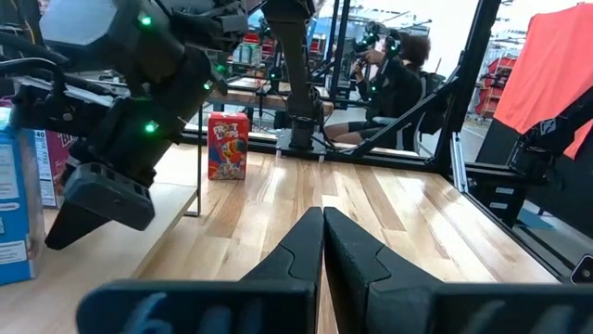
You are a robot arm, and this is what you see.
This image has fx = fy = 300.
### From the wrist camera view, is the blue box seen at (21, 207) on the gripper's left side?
yep

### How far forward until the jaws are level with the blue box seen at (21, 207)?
10.5 cm

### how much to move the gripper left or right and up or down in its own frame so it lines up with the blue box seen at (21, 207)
22.1 cm left; 4.9 cm down

